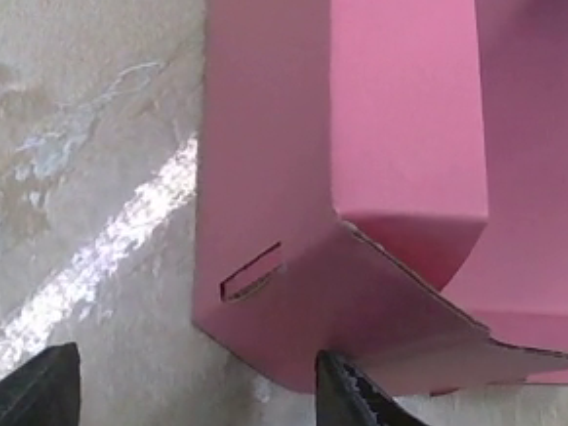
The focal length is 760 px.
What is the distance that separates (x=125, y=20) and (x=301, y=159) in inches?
3.83

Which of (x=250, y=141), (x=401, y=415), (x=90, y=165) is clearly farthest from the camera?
(x=90, y=165)

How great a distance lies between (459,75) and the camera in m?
0.12

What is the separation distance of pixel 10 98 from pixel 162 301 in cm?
6.3

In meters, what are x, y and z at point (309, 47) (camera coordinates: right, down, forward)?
(0.004, -0.027, 0.129)

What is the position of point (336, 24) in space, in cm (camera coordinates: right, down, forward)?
(0.8, -2.9, 12.1)

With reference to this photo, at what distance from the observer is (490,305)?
19.9 centimetres

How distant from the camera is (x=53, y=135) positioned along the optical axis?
0.19 m

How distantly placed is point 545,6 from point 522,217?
0.07 m

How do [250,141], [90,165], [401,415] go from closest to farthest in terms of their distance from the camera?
[401,415]
[250,141]
[90,165]

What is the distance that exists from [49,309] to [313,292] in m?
0.07

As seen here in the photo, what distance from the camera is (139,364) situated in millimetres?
175

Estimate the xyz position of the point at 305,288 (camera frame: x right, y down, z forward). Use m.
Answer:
(0.003, 0.013, 0.132)

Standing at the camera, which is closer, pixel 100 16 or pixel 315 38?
pixel 315 38

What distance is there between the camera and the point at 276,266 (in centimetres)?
13.2

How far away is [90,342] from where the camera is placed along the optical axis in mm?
173

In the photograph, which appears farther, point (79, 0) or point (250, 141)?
point (79, 0)

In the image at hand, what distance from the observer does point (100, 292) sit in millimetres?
178

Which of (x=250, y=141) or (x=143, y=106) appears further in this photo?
(x=143, y=106)

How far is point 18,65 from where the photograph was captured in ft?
0.62

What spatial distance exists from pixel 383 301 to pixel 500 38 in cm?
12.5

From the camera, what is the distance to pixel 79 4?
0.654 ft

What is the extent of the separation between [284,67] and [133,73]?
2.76 inches
